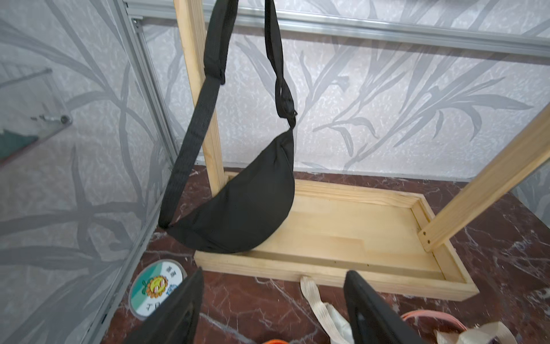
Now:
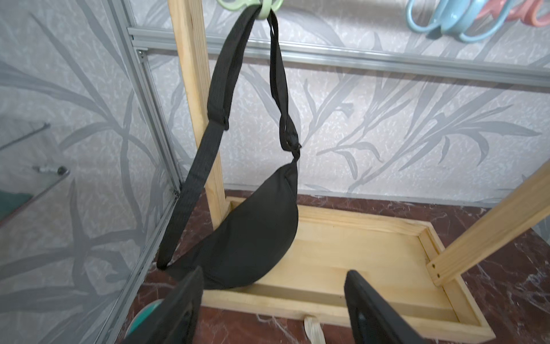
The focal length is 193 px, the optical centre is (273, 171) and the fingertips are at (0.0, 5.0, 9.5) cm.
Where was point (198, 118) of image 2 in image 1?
[195, 75]
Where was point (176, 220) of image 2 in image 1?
[176, 177]
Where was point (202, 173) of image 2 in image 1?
[200, 130]
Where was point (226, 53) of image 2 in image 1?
[220, 4]
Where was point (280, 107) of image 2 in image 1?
[276, 67]
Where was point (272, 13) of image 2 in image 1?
out of view
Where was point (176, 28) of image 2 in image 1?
out of view
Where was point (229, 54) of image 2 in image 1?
[223, 4]
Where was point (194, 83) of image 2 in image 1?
[190, 37]
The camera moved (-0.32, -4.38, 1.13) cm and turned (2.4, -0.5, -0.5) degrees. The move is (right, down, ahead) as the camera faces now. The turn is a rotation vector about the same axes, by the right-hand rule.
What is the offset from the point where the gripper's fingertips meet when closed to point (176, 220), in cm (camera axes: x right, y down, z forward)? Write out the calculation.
In image 1: (176, 177)
Lens distortion: small, but non-square pixels can throw off triangulation
Estimated depth ≈ 27.0 cm
Right of the camera ≈ -13.6 cm
Down from the camera ≈ 6.4 cm
Offset = (right, down, depth) − fingertips = (-13.6, 6.4, 27.0) − (0.0, 5.0, 9.5) = (-13.6, 1.4, 17.5) cm
Is that point where the fingertips would close? no
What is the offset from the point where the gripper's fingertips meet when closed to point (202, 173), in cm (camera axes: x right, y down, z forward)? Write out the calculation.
In image 1: (200, 130)
Lens distortion: small, but non-square pixels can throw off triangulation
Estimated depth ≈ 25.2 cm
Right of the camera = (x − centre x) × depth / focal length = (202 − 273) × 25.2 / 193 = -9.3 cm
Down from the camera = (y − centre y) × depth / focal length = (173 − 171) × 25.2 / 193 = 0.3 cm
Offset = (right, down, depth) − fingertips = (-9.3, 0.3, 25.2) − (0.0, 5.0, 9.5) = (-9.3, -4.7, 15.7) cm
Is that point where the fingertips would close? no
